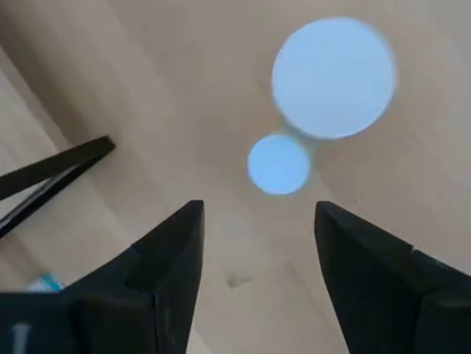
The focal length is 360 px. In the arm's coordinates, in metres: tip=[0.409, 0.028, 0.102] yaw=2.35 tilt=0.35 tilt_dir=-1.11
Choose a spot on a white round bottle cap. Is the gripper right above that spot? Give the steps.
White round bottle cap: pixel (335, 70)
Spot straight below the gripper: (290, 167)
Error right in the picture ≈ 0.015 m
Error up in the picture ≈ 0.041 m
Picture right, in the arm's axes = (cos(yaw), sin(yaw)) = (cos(2.35), sin(2.35)) = (-0.703, 0.711)
Picture up, in the arm's axes = (-sin(yaw), cos(yaw)) = (-0.711, -0.703)
Move = error right × picture right + error up × picture up = 0.015 × (-0.703, 0.711) + 0.041 × (-0.711, -0.703) = (-0.040, -0.018) m
Goal = tip + move = (0.409, 0.028) + (-0.040, -0.018) = (0.369, 0.010) m
Length of the move = √((-0.040)² + (-0.018)²) = 0.044 m
Lined up (within 0.02 m)? 0.044 ≥ 0.02, so no
